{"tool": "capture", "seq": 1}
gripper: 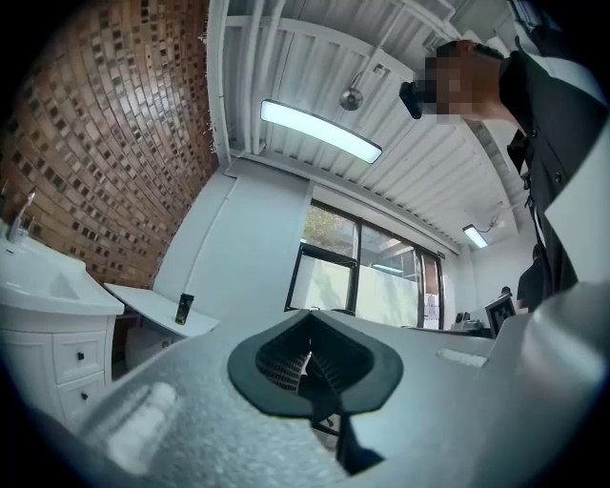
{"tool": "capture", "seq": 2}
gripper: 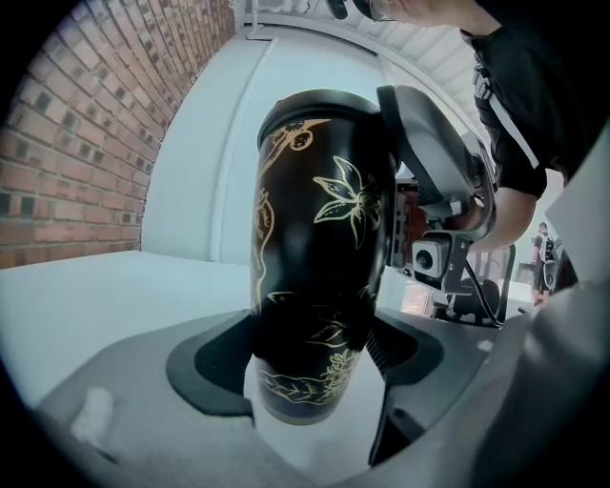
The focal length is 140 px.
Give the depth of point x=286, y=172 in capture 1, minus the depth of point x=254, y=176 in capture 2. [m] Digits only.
1.38
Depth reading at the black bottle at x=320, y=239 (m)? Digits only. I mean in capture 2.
0.07
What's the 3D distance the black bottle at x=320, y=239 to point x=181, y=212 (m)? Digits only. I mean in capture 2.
0.68
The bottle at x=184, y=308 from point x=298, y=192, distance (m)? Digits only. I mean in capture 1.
1.71
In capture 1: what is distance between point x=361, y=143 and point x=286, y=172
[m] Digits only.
1.13
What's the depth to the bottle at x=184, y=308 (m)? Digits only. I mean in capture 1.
0.68
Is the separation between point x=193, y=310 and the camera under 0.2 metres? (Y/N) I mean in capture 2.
N
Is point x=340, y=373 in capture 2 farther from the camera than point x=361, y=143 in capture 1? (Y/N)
N
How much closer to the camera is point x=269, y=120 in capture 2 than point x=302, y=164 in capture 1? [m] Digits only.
1.82
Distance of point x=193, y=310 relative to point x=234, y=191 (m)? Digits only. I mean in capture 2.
0.50
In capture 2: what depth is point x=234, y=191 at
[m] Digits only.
0.53
